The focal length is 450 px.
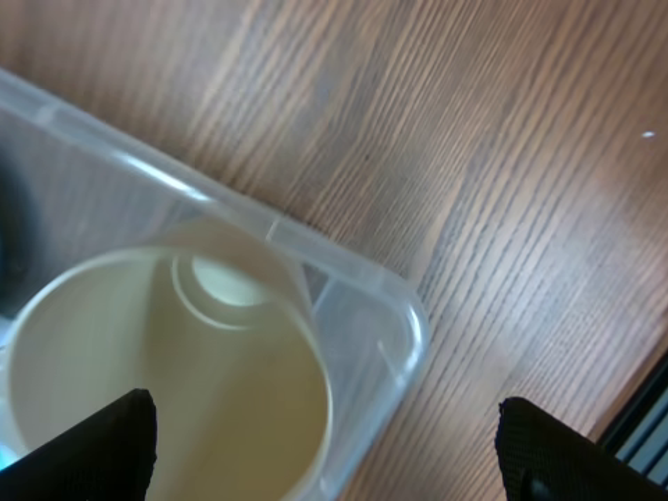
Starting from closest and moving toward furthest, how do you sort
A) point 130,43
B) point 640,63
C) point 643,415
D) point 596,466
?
point 596,466 < point 130,43 < point 640,63 < point 643,415

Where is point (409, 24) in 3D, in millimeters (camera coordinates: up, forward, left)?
(133, 265, -44)

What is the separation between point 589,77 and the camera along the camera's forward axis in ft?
0.916

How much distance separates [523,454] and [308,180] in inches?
8.76

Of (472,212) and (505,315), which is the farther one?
(505,315)

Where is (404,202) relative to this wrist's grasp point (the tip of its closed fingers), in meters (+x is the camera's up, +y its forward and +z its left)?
(0.065, 0.196, -0.047)

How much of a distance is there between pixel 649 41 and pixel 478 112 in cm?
11.2

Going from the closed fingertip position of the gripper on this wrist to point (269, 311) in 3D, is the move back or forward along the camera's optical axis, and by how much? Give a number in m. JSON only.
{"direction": "forward", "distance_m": 0.206}

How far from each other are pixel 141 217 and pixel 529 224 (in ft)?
0.825

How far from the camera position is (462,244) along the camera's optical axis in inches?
11.87

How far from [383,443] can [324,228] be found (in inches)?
6.69

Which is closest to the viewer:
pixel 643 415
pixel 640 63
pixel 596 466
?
pixel 596 466

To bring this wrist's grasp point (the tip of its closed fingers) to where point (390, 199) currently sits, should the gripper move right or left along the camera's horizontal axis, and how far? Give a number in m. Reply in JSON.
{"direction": "right", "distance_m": 0.038}

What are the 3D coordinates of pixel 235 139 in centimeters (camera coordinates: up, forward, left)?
(6.7, 27.4, 6.0)

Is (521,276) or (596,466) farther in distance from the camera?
(521,276)

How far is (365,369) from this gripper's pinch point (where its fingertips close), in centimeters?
23.1

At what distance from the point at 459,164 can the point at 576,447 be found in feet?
0.779

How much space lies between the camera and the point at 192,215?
0.282 meters

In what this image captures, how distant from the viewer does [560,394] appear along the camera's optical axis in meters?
0.336

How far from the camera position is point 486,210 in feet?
0.973

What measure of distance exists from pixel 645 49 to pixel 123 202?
33.5cm

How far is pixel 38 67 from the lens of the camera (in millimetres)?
257

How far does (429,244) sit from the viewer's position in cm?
30.0

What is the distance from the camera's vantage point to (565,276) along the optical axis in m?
0.312

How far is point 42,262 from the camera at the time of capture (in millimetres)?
283

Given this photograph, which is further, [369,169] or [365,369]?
[365,369]

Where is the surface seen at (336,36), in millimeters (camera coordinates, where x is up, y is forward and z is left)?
(125, 264, -1)
